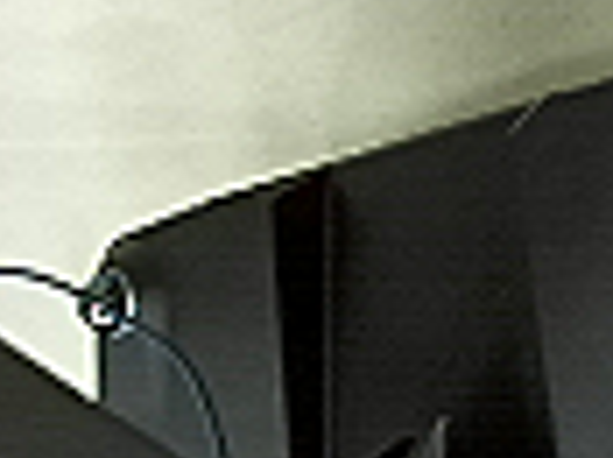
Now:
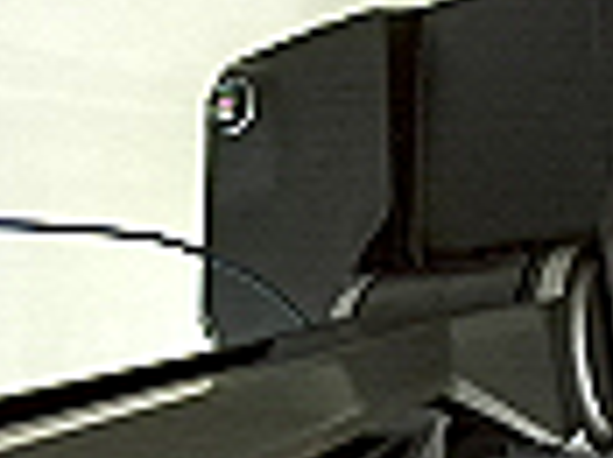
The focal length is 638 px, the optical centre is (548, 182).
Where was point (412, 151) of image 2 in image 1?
[318, 374]
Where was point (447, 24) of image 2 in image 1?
[359, 191]
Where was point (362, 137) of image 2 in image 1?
[253, 361]
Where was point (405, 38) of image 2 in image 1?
[303, 217]
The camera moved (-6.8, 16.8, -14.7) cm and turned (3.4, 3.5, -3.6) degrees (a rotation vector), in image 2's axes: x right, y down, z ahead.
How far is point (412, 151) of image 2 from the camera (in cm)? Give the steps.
In image 1: (318, 374)
Lens distortion: small
Corrected for the turn = (318, 374) rotated by (-3.4, -3.5, 3.6) degrees = (254, 405)
Disparity in y = 405 - 151 = 254 px
Pixels from centre = 405 - 182 = 223 px
Depth = (focal length * move down - pixels from centre * move ahead) / disparity = (638 * 16.8 - 223 * (-14.7)) / 254 = (10718.4 - (-3278.1)) / 254 = 13996.5 / 254 = 55.1 cm
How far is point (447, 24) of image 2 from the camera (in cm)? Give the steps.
In image 1: (359, 191)
Lens distortion: small
Corrected for the turn = (359, 191) rotated by (-3.4, -3.5, 3.6) degrees = (314, 216)
Disparity in y = 216 - 24 = 192 px
Pixels from centre = 216 - 182 = 34 px
Depth = (focal length * move down - pixels from centre * move ahead) / disparity = (638 * 16.8 - 34 * (-14.7)) / 192 = (10718.4 - (-499.8)) / 192 = 11218.2 / 192 = 58.4 cm
